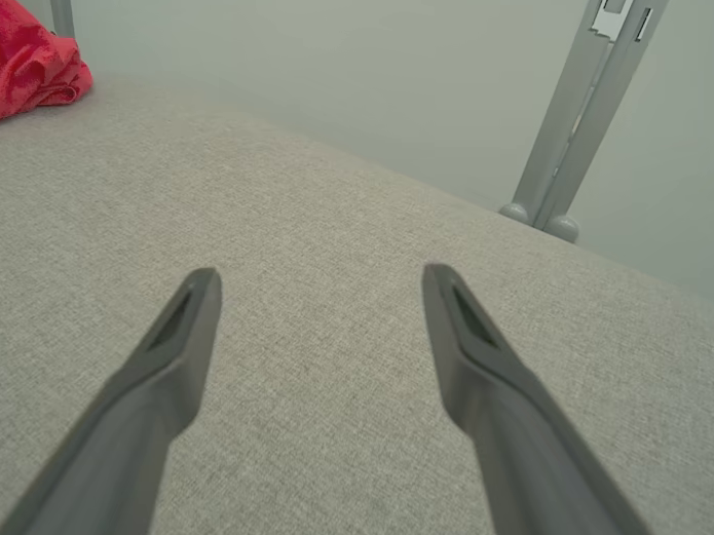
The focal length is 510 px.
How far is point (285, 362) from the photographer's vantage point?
0.762ft

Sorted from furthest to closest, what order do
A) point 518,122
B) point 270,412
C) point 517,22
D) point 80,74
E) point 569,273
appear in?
point 518,122
point 517,22
point 80,74
point 569,273
point 270,412

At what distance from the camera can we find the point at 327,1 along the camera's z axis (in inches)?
28.15

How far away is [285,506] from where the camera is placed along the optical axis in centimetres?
18.3

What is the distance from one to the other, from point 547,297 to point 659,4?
433mm

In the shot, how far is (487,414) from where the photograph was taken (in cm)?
7.9

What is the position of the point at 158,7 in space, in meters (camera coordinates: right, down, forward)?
(-0.364, -0.479, 0.870)

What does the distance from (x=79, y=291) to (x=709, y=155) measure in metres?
0.654

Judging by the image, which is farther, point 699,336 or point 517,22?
point 517,22

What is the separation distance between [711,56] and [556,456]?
64.4 cm

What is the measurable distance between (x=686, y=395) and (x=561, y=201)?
46.6 centimetres

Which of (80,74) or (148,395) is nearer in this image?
(148,395)

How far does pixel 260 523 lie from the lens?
0.582 feet

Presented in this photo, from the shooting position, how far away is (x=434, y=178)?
2.494 feet

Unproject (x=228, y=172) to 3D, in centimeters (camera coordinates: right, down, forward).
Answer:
(-9.7, -7.2, 37.1)

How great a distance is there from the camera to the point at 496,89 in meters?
0.662

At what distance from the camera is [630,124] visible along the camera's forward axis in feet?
2.035

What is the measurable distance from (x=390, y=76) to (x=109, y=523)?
0.733 m

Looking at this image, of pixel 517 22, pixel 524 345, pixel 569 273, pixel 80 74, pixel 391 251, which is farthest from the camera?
pixel 517 22

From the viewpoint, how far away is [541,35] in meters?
0.609

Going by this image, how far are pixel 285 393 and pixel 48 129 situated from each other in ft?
1.056

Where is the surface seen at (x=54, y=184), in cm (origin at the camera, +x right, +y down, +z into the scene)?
(-20.3, -5.6, 31.7)

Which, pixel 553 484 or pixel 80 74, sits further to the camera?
pixel 80 74
